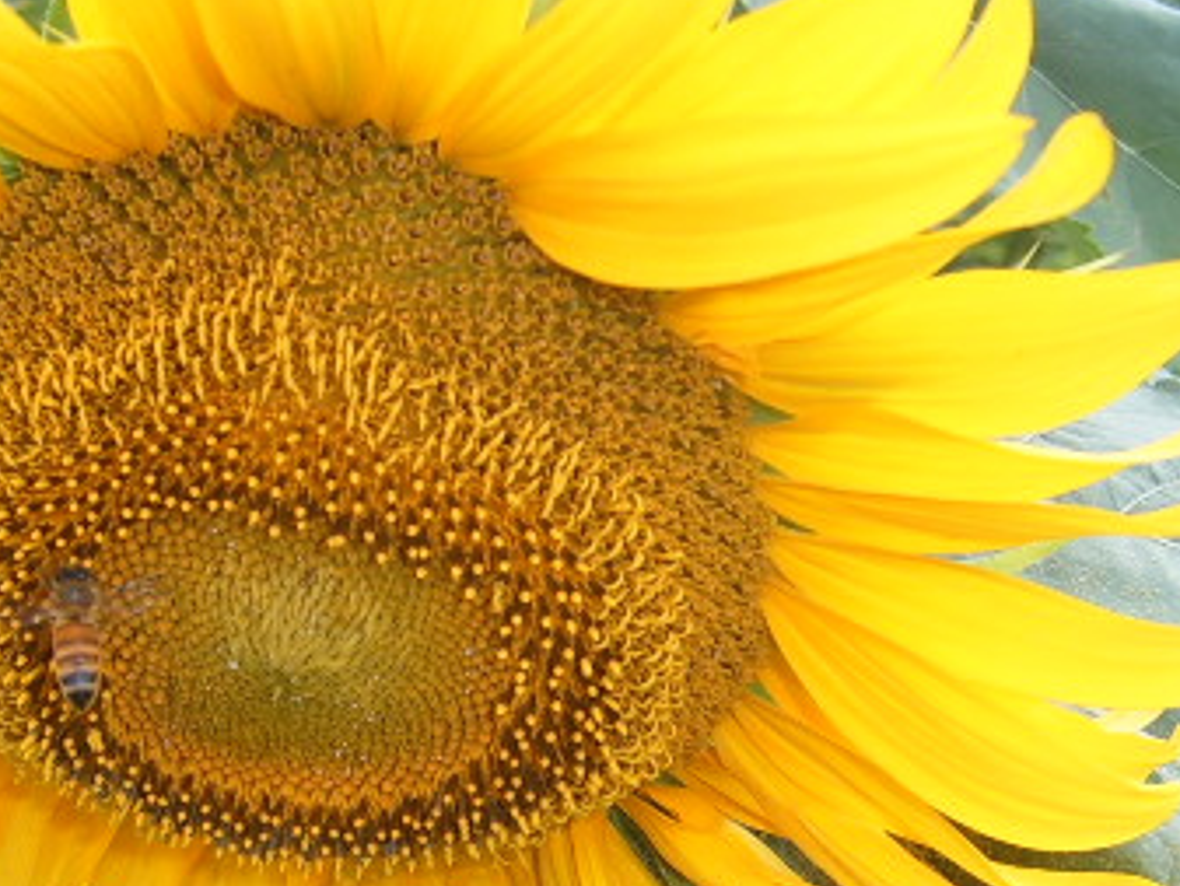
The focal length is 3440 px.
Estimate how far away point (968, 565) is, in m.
0.40
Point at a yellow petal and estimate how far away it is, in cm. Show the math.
Location: (754, 197)
Edges: (519, 222), (1010, 166)
Span in pixels = √((1010 − 519)² + (222 − 166)²) = 494 px
True span ≈ 5.2 cm
Depth = focal length × true span ÷ span in pixels = 3440 × 5.2 ÷ 494 = 36.2 cm
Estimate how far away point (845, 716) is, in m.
0.42
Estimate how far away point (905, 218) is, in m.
0.35
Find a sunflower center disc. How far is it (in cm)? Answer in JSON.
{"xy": [295, 502], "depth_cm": 41.0}
